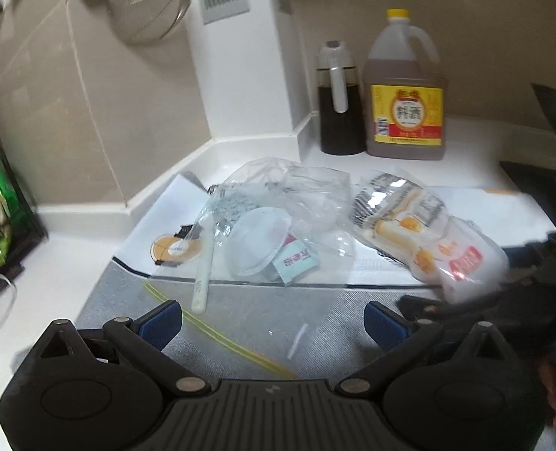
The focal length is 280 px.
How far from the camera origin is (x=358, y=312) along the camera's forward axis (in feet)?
0.641

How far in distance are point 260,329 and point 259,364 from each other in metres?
0.030

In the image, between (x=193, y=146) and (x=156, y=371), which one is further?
(x=193, y=146)

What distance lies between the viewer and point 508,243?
204 millimetres

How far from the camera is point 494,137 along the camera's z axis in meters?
0.422

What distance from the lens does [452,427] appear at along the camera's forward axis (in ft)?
0.120

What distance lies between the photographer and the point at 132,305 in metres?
0.237

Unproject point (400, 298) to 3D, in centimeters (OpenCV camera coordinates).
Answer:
(9.3, 5.5, 19.4)

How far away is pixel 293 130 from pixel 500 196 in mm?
322

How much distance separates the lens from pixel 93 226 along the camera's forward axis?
34.2 cm

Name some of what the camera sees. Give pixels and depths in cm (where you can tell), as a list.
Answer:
- large cooking wine jug (405,93): 36.3 cm
- dark sauce bottle (337,101): 39.8 cm
- grey mat (245,315): 21.2 cm
- clear zip bag (283,210)

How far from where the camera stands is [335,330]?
0.187 m

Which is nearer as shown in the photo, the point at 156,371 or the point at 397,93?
the point at 156,371

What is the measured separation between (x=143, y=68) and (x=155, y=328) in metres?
0.342

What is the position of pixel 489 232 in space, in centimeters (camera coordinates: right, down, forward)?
(21.2, 0.5, 22.2)

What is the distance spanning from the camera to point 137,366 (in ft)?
0.214

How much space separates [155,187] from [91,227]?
124 millimetres

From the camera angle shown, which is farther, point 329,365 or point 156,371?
point 329,365
